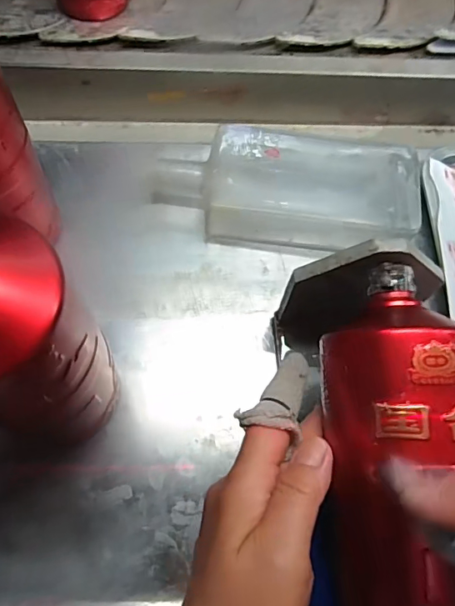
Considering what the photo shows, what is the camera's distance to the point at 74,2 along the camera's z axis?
460mm

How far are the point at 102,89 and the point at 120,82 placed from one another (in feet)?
0.06

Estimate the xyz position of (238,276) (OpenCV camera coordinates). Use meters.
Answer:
(0.010, -0.023, 0.408)

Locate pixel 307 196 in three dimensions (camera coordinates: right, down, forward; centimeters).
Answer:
(6.6, -8.8, 38.8)

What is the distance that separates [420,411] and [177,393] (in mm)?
190

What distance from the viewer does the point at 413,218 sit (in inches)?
15.83

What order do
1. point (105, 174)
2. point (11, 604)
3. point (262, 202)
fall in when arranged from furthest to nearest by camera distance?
point (105, 174), point (262, 202), point (11, 604)

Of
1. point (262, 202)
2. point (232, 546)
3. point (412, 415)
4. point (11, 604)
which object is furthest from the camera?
point (262, 202)

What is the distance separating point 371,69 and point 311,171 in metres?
0.14

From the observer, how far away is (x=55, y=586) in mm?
310

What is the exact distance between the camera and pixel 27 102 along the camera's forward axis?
1.483 feet

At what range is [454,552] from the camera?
0.17m

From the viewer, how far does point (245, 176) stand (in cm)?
38.7

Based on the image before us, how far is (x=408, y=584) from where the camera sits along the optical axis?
0.783 feet

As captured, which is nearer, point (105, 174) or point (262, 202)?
point (262, 202)

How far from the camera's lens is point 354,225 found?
0.39 m

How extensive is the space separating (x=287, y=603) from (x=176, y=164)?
328 mm

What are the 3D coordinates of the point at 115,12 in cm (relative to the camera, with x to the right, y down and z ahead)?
(-11.3, -29.3, 47.1)

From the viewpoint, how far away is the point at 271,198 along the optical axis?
1.260ft

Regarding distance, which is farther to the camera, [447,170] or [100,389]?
[447,170]

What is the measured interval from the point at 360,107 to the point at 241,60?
0.438 feet

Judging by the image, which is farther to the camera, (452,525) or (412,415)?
(412,415)

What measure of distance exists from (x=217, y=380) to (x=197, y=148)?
202mm
